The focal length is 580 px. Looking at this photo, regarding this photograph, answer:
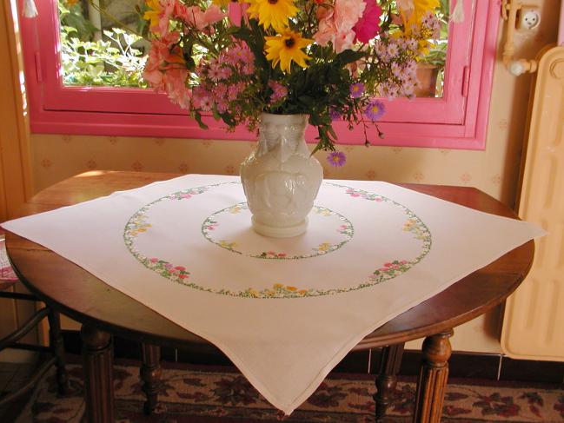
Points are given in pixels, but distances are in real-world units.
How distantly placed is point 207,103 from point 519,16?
1.21 m

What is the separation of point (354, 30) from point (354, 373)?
4.99 feet

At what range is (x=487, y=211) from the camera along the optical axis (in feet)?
4.78

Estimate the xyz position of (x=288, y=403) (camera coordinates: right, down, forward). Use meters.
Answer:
(0.01, 0.26, 0.79)

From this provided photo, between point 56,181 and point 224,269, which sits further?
point 56,181

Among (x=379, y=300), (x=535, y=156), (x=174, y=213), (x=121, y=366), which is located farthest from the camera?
(x=121, y=366)

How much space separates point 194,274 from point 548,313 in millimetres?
1428

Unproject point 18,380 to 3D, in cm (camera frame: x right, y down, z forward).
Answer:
(-97, 62, 211)

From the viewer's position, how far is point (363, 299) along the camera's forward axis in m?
0.98

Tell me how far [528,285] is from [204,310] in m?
1.41

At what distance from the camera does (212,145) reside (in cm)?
202

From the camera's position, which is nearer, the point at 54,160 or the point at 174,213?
the point at 174,213

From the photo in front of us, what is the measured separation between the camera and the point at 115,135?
2.02 m

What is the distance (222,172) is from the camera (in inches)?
81.0

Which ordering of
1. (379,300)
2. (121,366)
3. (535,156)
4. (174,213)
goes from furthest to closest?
(121,366) → (535,156) → (174,213) → (379,300)

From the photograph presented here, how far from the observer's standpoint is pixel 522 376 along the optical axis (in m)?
2.18

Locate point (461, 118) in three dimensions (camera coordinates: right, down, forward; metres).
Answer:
(0.61, -0.31, 1.94)

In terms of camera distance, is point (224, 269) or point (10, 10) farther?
point (10, 10)

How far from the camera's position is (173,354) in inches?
87.3

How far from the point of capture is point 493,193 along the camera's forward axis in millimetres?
1997

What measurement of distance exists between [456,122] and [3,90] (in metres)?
1.53

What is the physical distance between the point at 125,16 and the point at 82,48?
19 centimetres

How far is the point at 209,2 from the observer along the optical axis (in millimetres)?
1931
